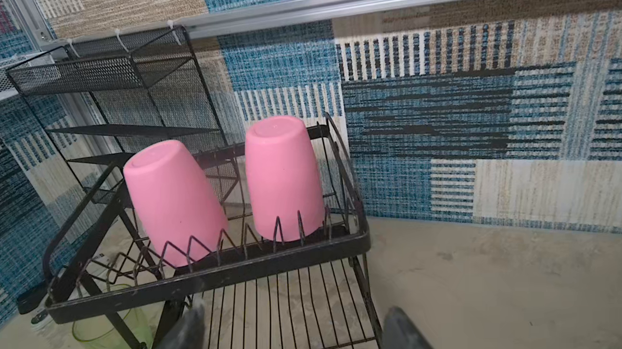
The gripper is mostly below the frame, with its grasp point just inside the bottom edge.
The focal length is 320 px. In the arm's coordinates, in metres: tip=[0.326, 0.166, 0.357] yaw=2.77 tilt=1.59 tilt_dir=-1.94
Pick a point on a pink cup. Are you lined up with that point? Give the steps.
Pink cup: at (176, 202)
Where the gripper would land if it went straight down: below the picture
Offset right in the picture ≈ -0.135 m
Offset up in the picture ≈ 0.197 m
Picture right, in the arm's axes = (cos(yaw), sin(yaw)) = (cos(2.77), sin(2.77)) = (-0.932, 0.363)
Picture up, in the arm's axes = (-sin(yaw), cos(yaw)) = (-0.363, -0.932)
Move = offset right · picture right + offset up · picture up = -0.135 · (-0.932, 0.363) + 0.197 · (-0.363, -0.932) = (0.054, -0.233) m
Target = tip + move = (0.326, 0.166) + (0.054, -0.233) = (0.380, -0.067) m
Distance to move = √(0.054² + (-0.233)²) = 0.239 m
Lined up (within 0.02 m)? 0.239 ≥ 0.02, so no
